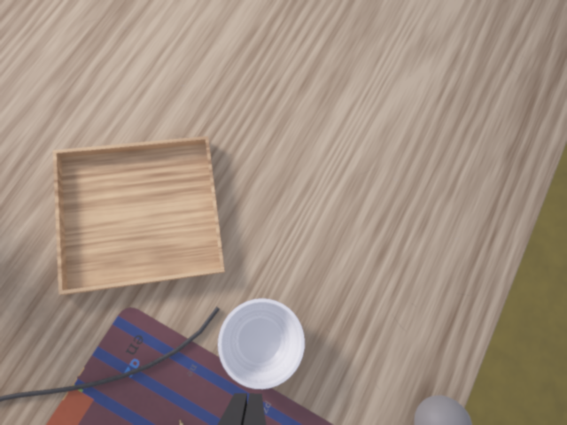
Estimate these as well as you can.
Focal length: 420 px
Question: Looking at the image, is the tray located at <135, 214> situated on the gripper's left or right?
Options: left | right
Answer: left

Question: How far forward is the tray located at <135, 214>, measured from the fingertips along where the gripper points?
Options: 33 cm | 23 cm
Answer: 33 cm

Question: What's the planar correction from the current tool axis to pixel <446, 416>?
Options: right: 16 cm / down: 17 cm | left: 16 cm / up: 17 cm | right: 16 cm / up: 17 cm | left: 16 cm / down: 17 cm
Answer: right: 16 cm / down: 17 cm

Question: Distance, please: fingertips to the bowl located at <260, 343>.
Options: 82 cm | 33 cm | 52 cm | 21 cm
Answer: 33 cm

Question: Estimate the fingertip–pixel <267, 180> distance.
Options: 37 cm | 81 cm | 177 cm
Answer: 37 cm

